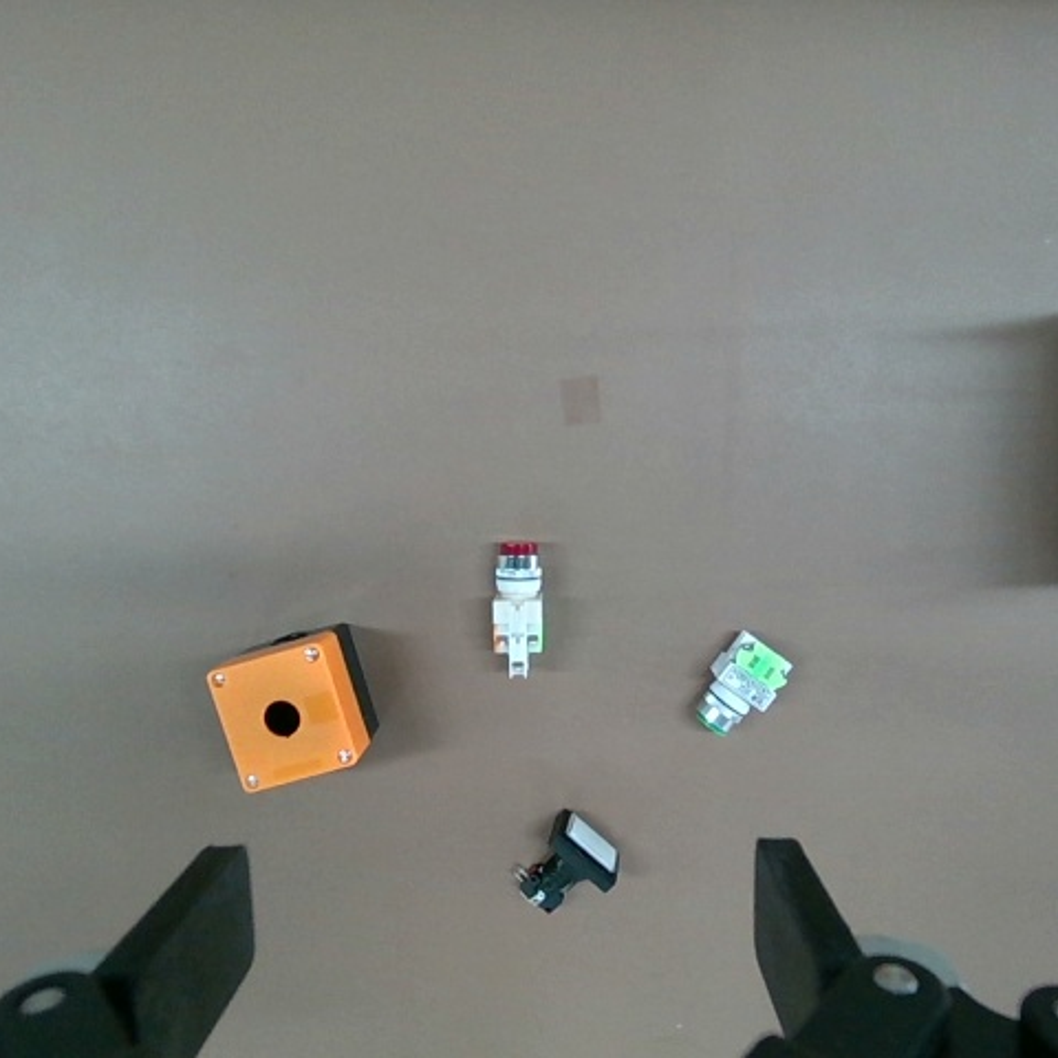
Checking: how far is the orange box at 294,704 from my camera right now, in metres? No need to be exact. Roughly 0.50 metres.
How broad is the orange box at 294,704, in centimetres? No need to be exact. It measures about 9 centimetres.
